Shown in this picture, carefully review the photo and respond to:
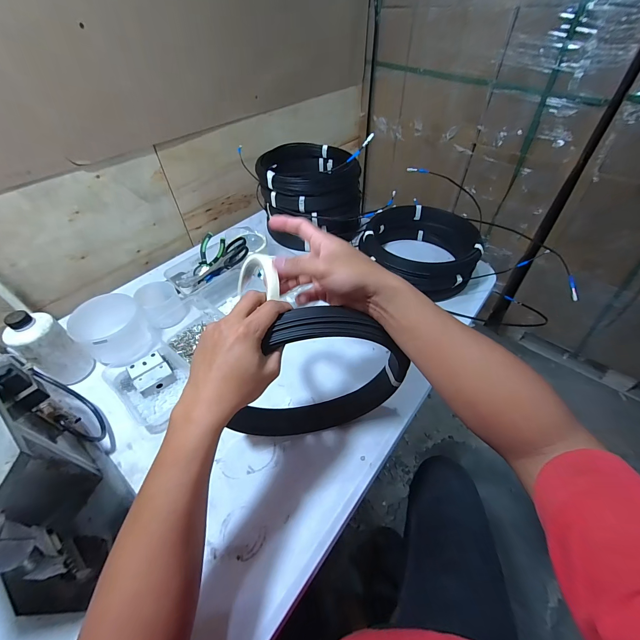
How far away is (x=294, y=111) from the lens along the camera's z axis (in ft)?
3.398

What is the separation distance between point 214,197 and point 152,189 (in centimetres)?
20.6

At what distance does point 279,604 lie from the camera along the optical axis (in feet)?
1.220

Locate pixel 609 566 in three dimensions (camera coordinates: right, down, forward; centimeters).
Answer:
(20.1, 17.0, 20.9)

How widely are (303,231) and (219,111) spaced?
829 mm

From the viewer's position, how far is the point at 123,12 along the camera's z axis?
65.0 centimetres

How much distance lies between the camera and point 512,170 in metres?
1.068

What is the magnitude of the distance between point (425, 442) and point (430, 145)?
3.987 ft

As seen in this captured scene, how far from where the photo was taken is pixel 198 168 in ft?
3.017

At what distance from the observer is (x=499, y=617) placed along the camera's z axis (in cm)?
47.8

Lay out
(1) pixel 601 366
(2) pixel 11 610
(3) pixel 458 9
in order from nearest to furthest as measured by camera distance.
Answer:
(2) pixel 11 610
(3) pixel 458 9
(1) pixel 601 366

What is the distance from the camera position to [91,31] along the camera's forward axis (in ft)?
1.999

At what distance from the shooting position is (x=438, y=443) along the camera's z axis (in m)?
1.172

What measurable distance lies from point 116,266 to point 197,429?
0.796 meters

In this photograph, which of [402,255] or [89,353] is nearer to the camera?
[89,353]

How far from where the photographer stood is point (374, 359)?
0.578 meters

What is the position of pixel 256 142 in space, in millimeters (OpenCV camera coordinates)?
(-215, -605, 997)

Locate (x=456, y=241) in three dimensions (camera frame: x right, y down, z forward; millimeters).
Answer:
(357, -208, 770)

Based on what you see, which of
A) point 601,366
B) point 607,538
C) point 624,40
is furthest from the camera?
point 601,366

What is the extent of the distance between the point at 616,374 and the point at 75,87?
2001 millimetres

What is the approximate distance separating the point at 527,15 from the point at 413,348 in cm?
115.7

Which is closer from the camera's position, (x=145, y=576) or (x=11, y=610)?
(x=145, y=576)
